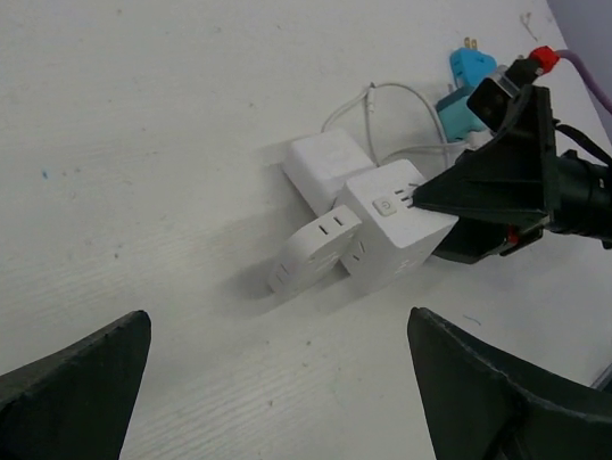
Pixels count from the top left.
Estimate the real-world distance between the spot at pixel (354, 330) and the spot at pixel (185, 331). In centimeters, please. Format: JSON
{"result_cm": 13.2}
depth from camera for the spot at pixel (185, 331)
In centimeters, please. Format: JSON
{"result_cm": 27.9}
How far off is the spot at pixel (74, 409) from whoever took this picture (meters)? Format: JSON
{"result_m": 0.097}
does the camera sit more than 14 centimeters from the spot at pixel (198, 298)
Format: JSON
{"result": true}
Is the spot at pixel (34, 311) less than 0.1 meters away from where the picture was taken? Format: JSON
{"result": false}
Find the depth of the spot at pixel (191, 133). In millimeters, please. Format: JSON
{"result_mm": 319}
